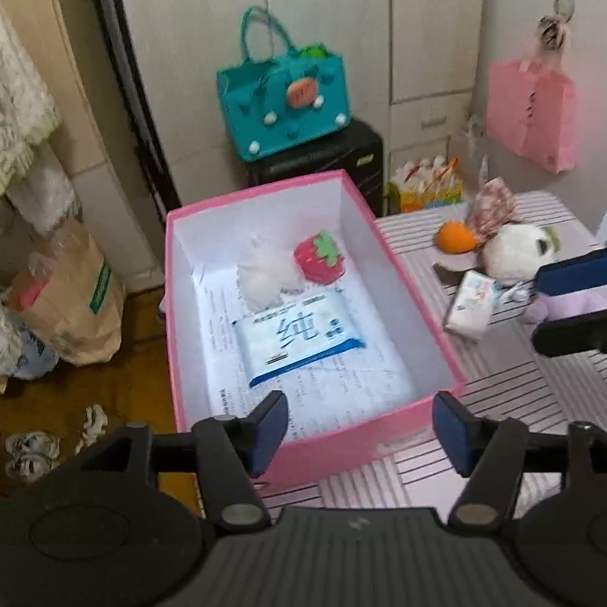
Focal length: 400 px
If the pink box at column 409, row 407 were pushed a little toward the right edge of the frame, would it get farther from the centre?
=> yes
If a printer prints this photo starting from its bottom edge, which of the teal handbag or the white plush at column 518, row 252 gets printed first?
=> the white plush
If the arm drove the camera straight at either of the teal handbag or the small tissue pack at column 476, row 308 at the same speed, which would leave more time to stop before impact?
=> the teal handbag
After a pan to centre the small tissue pack at column 476, row 308 that goes twice as far as needed, on which side of centre does the small tissue pack at column 476, row 308 end up, left or right?
=> left
Does the right half of the photo contain more or less of the floral scrunchie than the left half?
=> more
Which of the red strawberry plush at column 318, row 258 or the orange ball could be slid left, as the camera sees it, without getting any closer to the other?
=> the red strawberry plush
